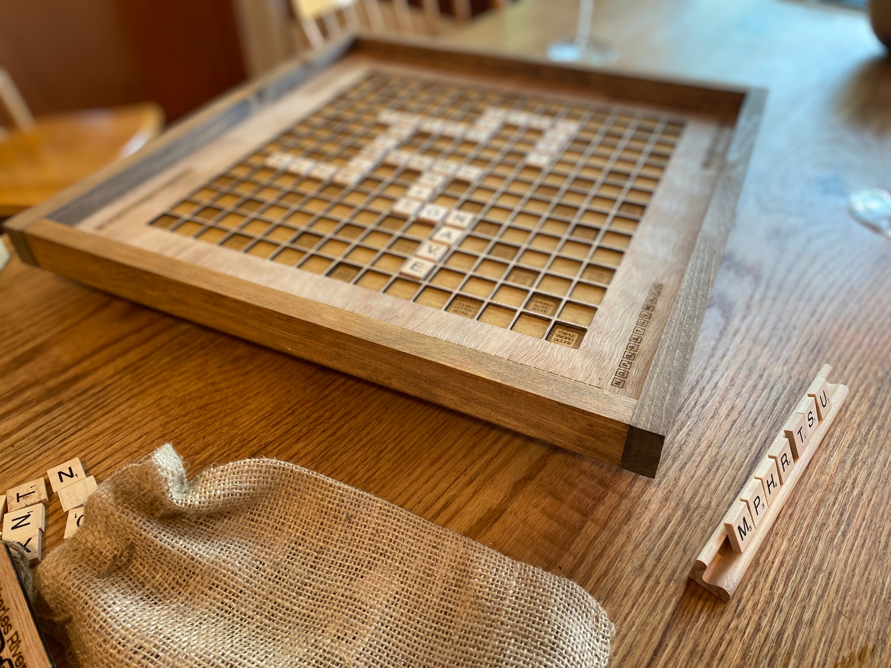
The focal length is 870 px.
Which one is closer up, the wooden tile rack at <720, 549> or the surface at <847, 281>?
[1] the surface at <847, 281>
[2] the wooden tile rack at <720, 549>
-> [2] the wooden tile rack at <720, 549>
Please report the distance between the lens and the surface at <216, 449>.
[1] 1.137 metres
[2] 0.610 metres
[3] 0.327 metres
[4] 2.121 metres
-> [2] 0.610 metres
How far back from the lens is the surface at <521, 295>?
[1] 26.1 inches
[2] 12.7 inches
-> [1] 26.1 inches
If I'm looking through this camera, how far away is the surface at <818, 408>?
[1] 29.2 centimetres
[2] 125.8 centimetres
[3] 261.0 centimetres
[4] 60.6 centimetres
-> [4] 60.6 centimetres
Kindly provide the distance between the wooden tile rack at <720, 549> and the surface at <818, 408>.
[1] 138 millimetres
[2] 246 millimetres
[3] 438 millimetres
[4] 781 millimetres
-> [1] 138 millimetres
